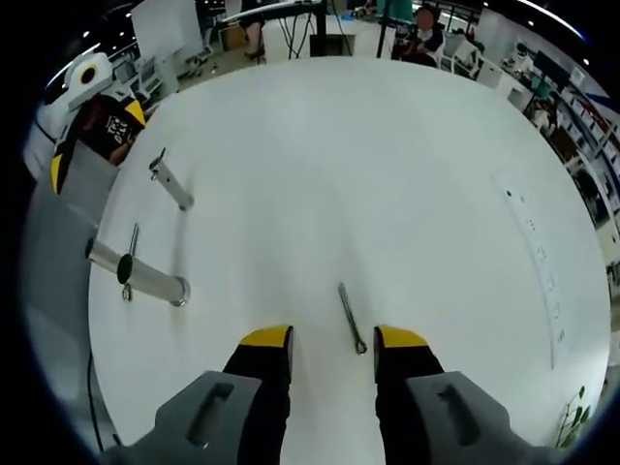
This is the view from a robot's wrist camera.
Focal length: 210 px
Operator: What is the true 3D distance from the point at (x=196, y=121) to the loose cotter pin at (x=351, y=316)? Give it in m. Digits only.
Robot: 0.345
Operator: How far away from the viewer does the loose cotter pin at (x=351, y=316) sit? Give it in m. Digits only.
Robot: 0.132
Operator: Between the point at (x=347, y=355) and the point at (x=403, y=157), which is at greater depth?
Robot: point at (x=403, y=157)
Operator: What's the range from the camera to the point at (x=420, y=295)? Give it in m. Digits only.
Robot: 0.138
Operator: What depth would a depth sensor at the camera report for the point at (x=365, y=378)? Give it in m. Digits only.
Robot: 0.113
